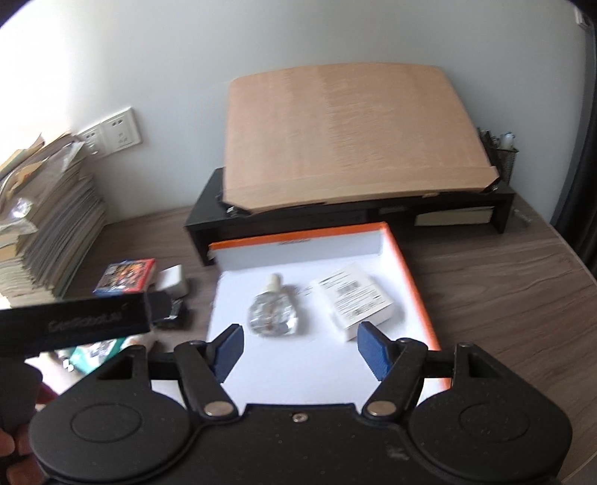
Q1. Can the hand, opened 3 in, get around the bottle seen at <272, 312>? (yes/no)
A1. yes

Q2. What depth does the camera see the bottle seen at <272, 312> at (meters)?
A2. That's 0.289 m.

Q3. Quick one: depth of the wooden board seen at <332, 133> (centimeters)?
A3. I'd estimate 35.5 cm.

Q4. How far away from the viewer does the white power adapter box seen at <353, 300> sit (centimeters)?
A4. About 28.1 cm from the camera.

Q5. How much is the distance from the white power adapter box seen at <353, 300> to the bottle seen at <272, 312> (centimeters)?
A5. It comes to 8.5 cm.

